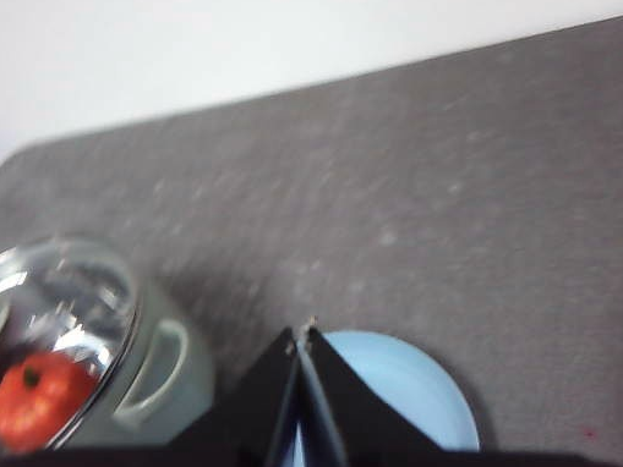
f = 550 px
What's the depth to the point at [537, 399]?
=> The point at [537, 399] is at a depth of 380 millimetres.
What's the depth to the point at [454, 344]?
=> The point at [454, 344] is at a depth of 431 millimetres.
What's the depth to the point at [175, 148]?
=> The point at [175, 148] is at a depth of 822 millimetres.
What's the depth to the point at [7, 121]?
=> The point at [7, 121] is at a depth of 1011 millimetres.
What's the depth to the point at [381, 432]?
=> The point at [381, 432] is at a depth of 84 millimetres.
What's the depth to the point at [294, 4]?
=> The point at [294, 4] is at a depth of 740 millimetres.
